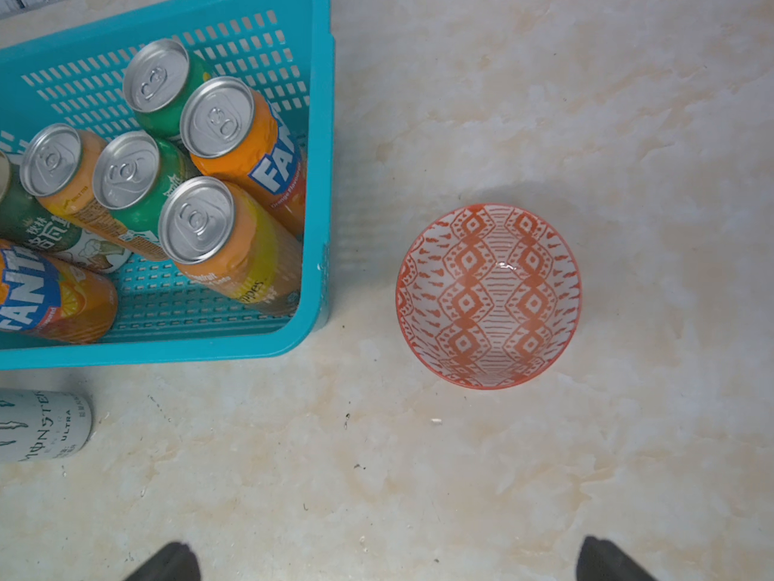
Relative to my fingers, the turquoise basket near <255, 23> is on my left.
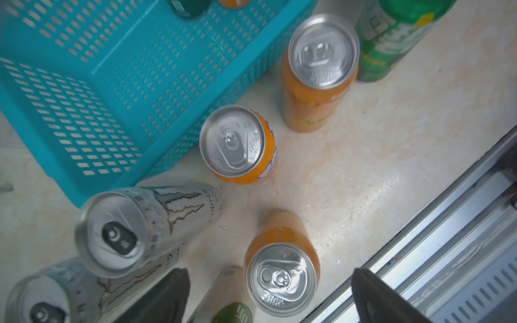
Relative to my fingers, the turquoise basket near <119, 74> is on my left.
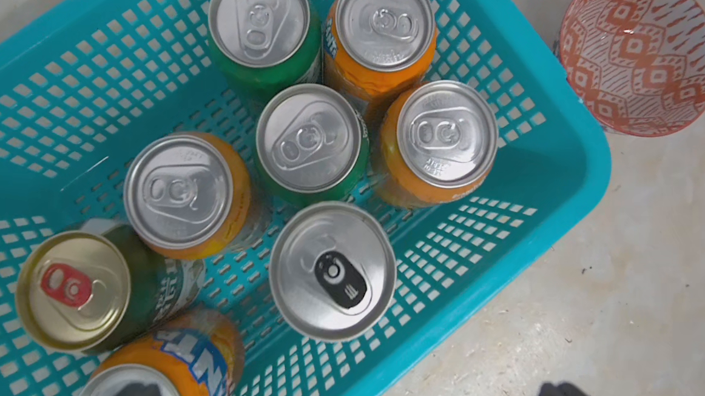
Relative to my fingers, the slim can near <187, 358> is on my left.
